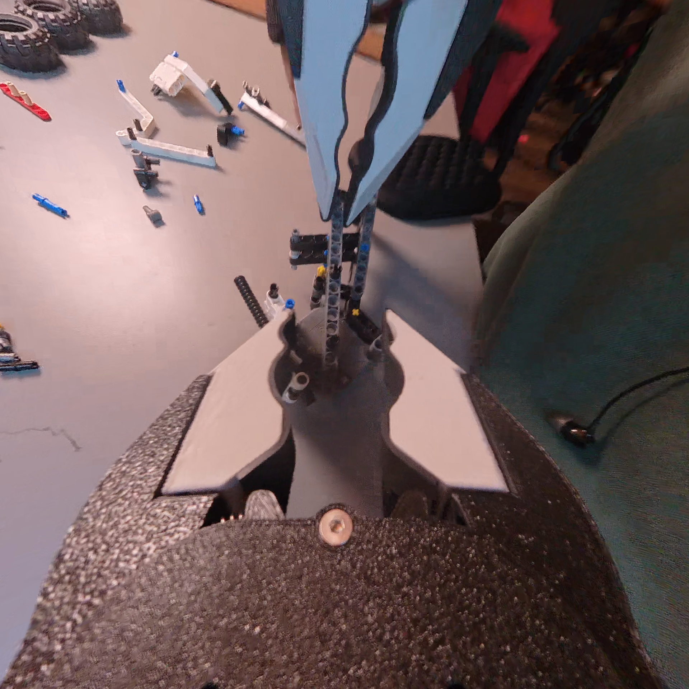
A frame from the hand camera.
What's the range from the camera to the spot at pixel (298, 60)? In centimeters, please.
around 12.2 centimeters

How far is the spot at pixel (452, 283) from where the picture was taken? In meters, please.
around 0.275 meters

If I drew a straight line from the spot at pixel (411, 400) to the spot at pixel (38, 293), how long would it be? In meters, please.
around 0.240 meters

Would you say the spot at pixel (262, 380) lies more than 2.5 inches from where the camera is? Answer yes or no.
yes

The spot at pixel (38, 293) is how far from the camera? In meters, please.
around 0.183 meters

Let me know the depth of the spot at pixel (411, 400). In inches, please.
around 3.3 inches

